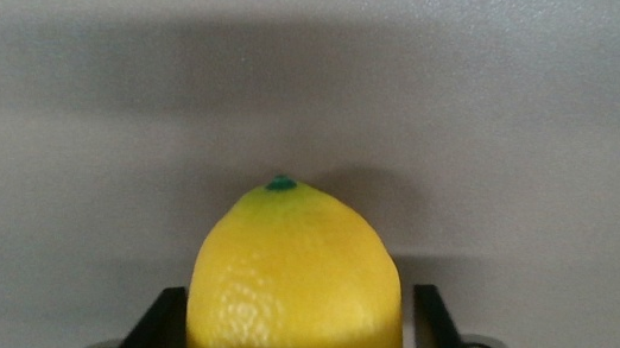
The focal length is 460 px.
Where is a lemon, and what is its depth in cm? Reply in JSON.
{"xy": [295, 295], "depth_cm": 11.4}
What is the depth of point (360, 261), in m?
0.12
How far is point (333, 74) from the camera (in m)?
0.15
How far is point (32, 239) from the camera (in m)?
0.17
